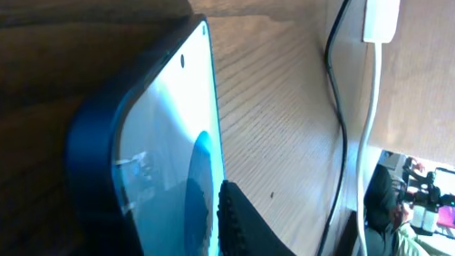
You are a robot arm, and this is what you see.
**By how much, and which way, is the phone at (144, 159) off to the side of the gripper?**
0.8 cm to the left

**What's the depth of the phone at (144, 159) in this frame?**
6.2 cm

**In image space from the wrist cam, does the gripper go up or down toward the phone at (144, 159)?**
up

